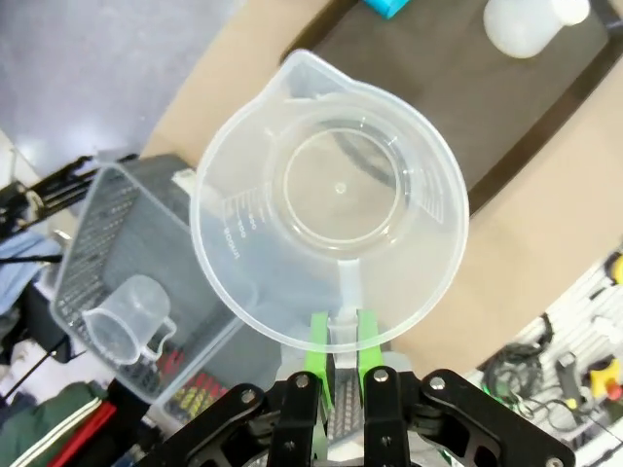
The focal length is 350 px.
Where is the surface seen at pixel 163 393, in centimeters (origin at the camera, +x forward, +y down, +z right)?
(45.1, 22.6, -22.0)

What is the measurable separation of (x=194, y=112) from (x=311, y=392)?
1.363 feet

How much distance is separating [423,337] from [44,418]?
1.264 m

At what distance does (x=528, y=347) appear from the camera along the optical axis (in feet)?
2.068

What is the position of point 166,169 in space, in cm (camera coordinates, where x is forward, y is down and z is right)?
(39.5, -8.3, -17.7)

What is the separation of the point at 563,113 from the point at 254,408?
0.438 metres

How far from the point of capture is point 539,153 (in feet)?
1.223

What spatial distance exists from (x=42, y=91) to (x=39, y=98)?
0.151 ft

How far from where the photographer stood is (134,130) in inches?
54.23

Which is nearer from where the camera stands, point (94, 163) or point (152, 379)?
point (152, 379)

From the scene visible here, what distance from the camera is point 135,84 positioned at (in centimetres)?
129.2

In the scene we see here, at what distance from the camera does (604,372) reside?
58.3 cm

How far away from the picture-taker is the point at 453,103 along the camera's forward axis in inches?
14.46

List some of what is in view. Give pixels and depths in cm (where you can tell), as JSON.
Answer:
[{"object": "grey basket", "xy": [127, 281], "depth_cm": 49.8}, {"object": "measuring beaker", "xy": [331, 198]}]

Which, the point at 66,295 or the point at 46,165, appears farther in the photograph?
the point at 46,165

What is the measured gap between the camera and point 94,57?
126.0cm

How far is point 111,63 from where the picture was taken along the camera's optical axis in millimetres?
1264

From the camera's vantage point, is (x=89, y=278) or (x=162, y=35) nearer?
(x=89, y=278)
